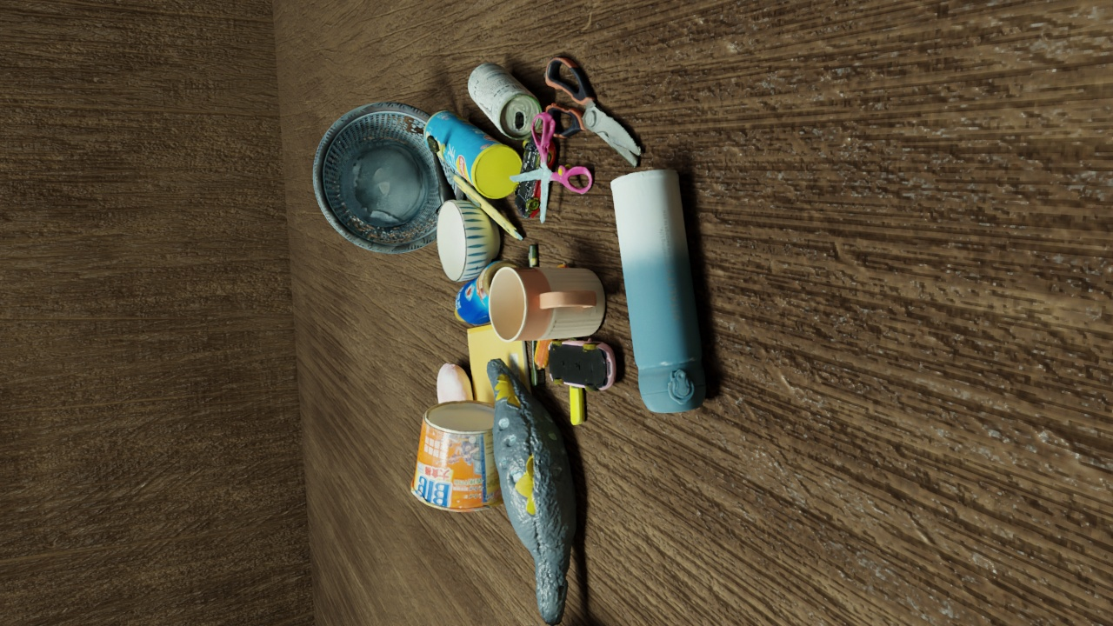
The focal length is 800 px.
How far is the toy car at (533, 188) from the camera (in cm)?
98.1
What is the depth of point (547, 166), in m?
0.917
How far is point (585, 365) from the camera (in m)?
0.890
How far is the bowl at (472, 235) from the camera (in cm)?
114.5
